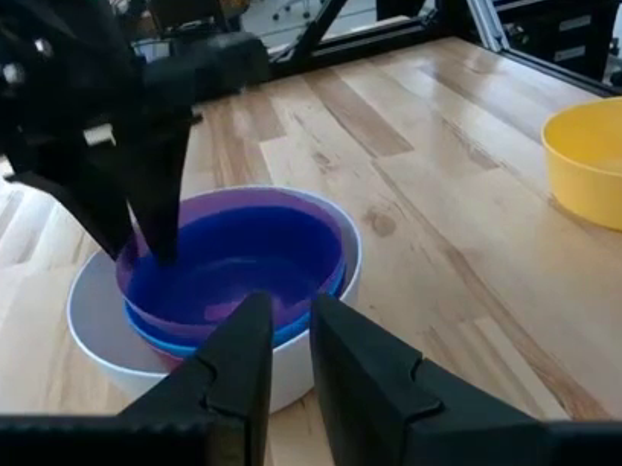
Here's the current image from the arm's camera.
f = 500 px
The range from the camera to the point at (38, 370) is 0.303 m.
The distance of the point at (269, 235) from the point at (173, 306) is about 0.076 m.
From where the picture was taken, the point at (426, 114) is about 0.569 m away.
Relative to the camera, the point at (269, 235) sits at a depth of 0.319 m.
Comparing the point at (224, 107) with the point at (134, 360), the object at greater depth is the point at (224, 107).
The camera sees the point at (500, 379) at a depth of 0.269 m.
distance from the point at (426, 114) to the point at (134, 360) is roughly 0.435 m
